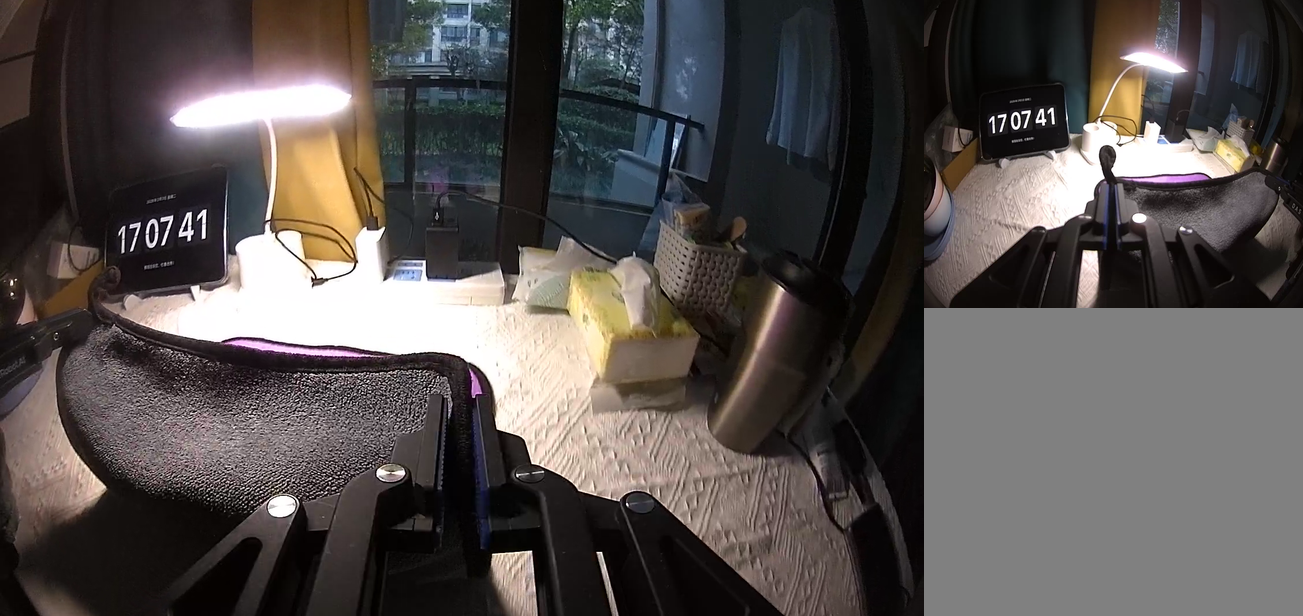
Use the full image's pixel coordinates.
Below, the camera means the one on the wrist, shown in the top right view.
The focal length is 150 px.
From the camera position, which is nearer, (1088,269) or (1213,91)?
(1088,269)

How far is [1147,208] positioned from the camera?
13.1cm

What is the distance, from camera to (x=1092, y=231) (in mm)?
73

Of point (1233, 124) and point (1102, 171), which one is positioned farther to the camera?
point (1233, 124)

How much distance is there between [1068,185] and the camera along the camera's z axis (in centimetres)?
29.2

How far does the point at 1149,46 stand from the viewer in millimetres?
311

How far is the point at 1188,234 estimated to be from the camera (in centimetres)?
6.2

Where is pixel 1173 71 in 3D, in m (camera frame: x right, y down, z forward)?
(0.126, -0.172, 0.265)

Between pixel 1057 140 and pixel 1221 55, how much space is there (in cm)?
242.6

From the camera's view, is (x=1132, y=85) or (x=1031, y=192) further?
(x=1132, y=85)

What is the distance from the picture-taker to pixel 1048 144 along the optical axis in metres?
0.36

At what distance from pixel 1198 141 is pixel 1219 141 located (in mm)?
79

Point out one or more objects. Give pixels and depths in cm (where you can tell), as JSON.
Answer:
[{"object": "clock tablet", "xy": [1023, 122], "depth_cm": 32.8}, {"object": "cup", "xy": [930, 201]}, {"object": "lit desk lamp", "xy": [1091, 137], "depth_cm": 36.1}, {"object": "white textured cloth", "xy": [1013, 201], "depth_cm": 23.1}, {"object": "thin purple strip", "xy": [1173, 176], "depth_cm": 33.6}, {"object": "towel", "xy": [1205, 206]}]

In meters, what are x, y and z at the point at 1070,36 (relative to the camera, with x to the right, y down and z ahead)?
(-0.107, -0.294, 0.280)

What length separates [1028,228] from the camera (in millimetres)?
195

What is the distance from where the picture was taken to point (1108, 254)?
8.5cm

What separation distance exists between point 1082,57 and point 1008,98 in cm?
22.2

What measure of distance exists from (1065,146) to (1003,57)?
323mm
